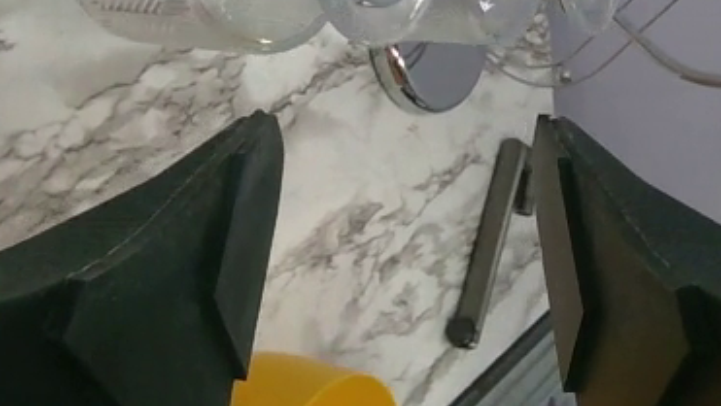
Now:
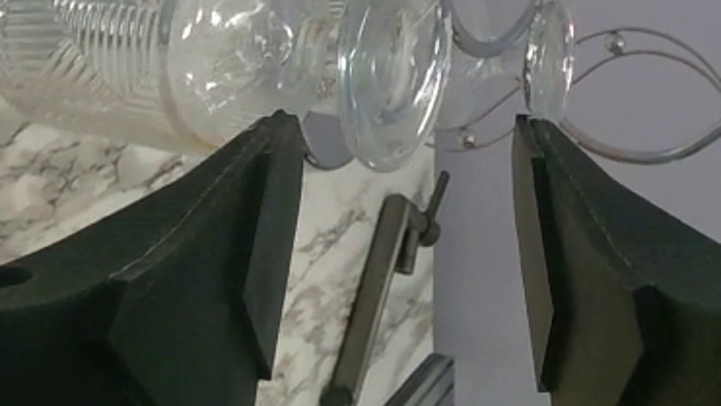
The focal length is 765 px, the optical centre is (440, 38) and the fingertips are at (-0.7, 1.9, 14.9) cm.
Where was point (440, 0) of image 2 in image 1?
out of view
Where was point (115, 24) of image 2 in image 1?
out of view
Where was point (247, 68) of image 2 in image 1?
out of view
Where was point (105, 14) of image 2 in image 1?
out of view
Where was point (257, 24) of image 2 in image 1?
out of view
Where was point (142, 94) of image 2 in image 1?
out of view
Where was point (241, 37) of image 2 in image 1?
out of view
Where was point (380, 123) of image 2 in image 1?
[366, 5]
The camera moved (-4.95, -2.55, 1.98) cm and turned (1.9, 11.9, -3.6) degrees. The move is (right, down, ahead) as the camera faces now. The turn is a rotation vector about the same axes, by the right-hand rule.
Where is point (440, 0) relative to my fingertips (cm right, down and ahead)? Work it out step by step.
In image 1: out of view, so can't triangulate
Depth: about 20.6 cm
Right of the camera = (x - centre x) * depth / focal length = (440 - 440) * 20.6 / 765 = 0.0 cm
Down from the camera = (y - centre y) * depth / focal length = (0 - 38) * 20.6 / 765 = -1.0 cm
Offset = (right, down, depth) - fingertips = (0.0, -1.0, 20.6) - (-0.7, 1.9, 14.9) = (0.7, -2.9, 5.7) cm
Between the fingers? no
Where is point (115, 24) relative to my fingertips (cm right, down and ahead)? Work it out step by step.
In image 1: out of view, so can't triangulate
Depth: about 18.3 cm
Right of the camera = (x - centre x) * depth / focal length = (115 - 440) * 18.3 / 765 = -7.8 cm
Down from the camera = (y - centre y) * depth / focal length = (24 - 38) * 18.3 / 765 = -0.3 cm
Offset = (right, down, depth) - fingertips = (-7.8, -0.3, 18.3) - (-0.7, 1.9, 14.9) = (-7.1, -2.2, 3.4) cm
Between the fingers? no
